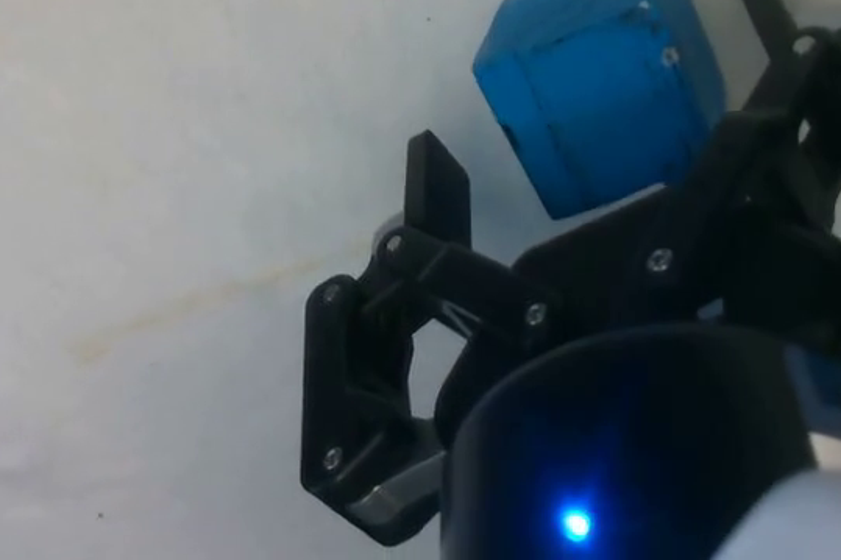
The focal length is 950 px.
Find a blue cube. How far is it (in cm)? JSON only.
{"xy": [595, 69], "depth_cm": 22.6}
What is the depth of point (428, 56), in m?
0.29
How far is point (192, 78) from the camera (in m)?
0.32
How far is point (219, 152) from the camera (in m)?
0.33
